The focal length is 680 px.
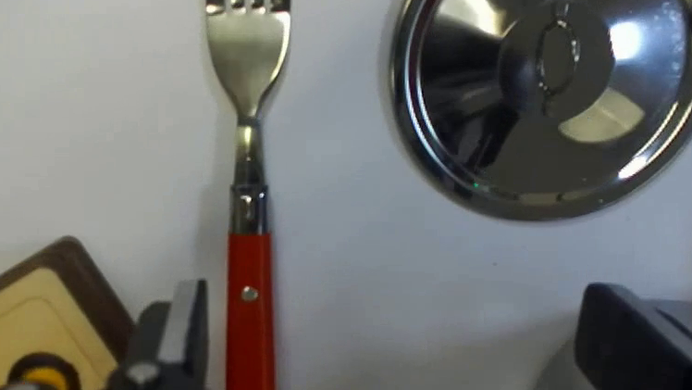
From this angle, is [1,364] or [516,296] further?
[516,296]

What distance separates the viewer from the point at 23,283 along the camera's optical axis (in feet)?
0.64

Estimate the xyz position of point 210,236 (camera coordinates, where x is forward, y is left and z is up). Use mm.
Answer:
(227, 46, -14)

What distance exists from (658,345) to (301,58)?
0.13m

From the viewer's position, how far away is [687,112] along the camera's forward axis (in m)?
0.23

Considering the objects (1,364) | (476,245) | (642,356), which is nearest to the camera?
(642,356)

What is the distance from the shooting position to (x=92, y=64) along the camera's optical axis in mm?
213

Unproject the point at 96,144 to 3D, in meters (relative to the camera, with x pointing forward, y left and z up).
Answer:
(0.218, 0.083, 0.017)

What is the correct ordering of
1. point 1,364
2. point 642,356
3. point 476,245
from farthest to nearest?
point 476,245, point 1,364, point 642,356

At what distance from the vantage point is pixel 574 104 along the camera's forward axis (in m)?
0.22

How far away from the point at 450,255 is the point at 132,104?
0.12 metres

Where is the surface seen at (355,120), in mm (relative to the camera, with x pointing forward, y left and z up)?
(223, -3, 24)

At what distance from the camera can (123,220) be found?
22.4 cm

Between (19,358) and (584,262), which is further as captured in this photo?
(584,262)

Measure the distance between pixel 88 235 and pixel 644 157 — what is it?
0.18 meters

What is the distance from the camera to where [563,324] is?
24.3 centimetres

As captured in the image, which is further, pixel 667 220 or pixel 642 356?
pixel 667 220

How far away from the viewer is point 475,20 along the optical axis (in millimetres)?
215

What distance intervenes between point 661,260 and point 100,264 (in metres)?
0.19

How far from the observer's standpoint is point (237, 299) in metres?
0.22

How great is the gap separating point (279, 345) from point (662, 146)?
14.0cm

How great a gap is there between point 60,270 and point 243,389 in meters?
0.07

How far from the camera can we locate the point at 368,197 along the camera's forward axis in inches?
9.00
